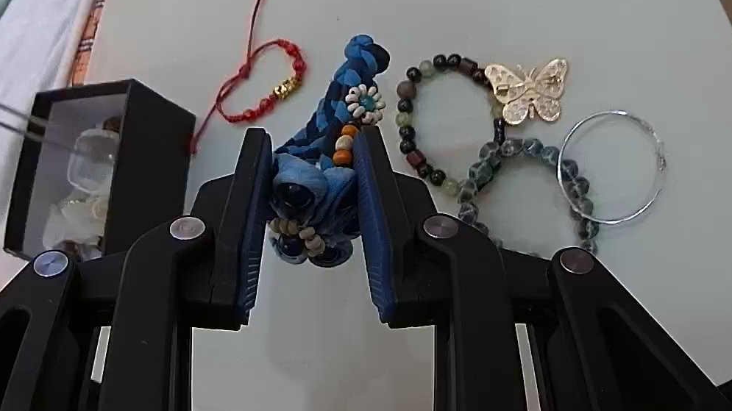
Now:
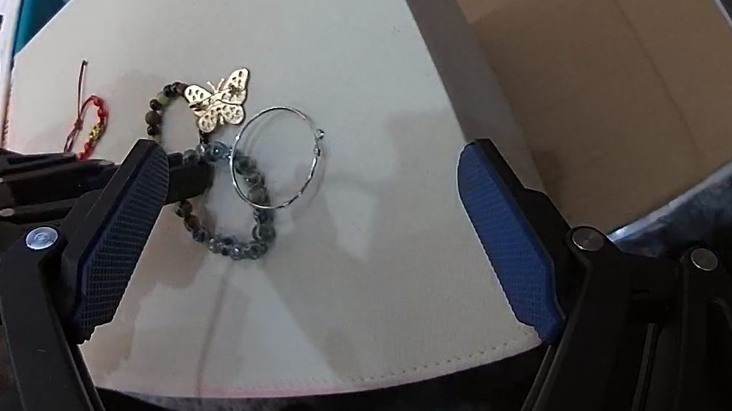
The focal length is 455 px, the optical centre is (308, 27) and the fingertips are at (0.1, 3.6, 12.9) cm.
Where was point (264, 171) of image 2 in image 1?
[588, 178]
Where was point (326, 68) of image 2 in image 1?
[665, 82]
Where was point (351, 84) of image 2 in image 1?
[691, 104]
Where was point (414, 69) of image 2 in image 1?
out of view
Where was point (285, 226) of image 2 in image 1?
[609, 243]
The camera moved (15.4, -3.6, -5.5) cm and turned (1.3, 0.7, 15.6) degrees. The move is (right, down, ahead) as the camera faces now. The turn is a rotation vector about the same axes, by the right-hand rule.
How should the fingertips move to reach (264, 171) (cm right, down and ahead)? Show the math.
Match in image 1: (588, 178)
Lens distortion: too large to triangulate
Depth ≈ 21.4 cm
Right of the camera ≈ -2.1 cm
Down from the camera ≈ 7.0 cm
Offset = (right, down, depth) − fingertips = (-2.1, 7.0, 21.4) − (0.1, 3.6, 12.9) = (-2.2, 3.4, 8.5) cm
Is that point where the fingertips would close? no
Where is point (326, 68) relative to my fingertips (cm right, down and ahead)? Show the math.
Match in image 1: (665, 82)
Lens distortion: too large to triangulate
Depth ≈ 21.5 cm
Right of the camera = (x − centre x) × depth ÷ focal length = (326 − 308) × 21.5 ÷ 455 = 0.9 cm
Down from the camera = (y − centre y) × depth ÷ focal length = (68 − 27) × 21.5 ÷ 455 = 1.9 cm
Offset = (right, down, depth) − fingertips = (0.9, 1.9, 21.5) − (0.1, 3.6, 12.9) = (0.8, -1.7, 8.6) cm
Is that point where the fingertips would close? no
